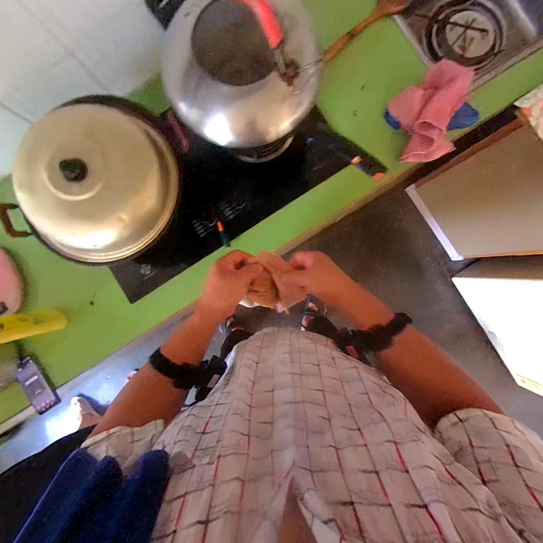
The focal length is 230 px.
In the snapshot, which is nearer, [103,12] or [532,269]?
[103,12]

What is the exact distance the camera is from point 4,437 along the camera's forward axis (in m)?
1.241

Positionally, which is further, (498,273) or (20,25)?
(498,273)

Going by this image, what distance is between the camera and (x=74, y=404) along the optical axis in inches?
50.61

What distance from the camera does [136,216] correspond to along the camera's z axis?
0.481 m

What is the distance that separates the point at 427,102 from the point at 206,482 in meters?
0.840

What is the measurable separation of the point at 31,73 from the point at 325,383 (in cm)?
88.5

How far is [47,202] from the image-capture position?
0.472 meters

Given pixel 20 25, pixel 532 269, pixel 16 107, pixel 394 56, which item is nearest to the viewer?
pixel 20 25

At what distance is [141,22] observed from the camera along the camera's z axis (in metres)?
0.518

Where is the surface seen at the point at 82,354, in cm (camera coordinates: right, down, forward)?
(-61.8, 27.0, 76.2)

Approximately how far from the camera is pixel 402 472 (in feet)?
0.593

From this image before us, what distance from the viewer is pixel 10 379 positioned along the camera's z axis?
0.648 m

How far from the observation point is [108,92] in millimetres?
630

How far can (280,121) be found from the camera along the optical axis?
510 mm

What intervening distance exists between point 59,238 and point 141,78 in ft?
1.518

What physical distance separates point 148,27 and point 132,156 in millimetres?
315

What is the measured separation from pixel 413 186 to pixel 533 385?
1.211 m

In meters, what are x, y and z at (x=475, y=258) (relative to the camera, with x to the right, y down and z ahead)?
(1.072, -0.068, 1.222)

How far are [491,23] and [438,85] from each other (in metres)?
0.511

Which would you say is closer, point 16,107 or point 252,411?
point 252,411

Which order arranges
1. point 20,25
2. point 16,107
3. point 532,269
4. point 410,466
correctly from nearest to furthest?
point 410,466, point 20,25, point 16,107, point 532,269

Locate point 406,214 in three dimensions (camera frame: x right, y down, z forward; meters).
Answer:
(0.795, -0.339, 1.375)
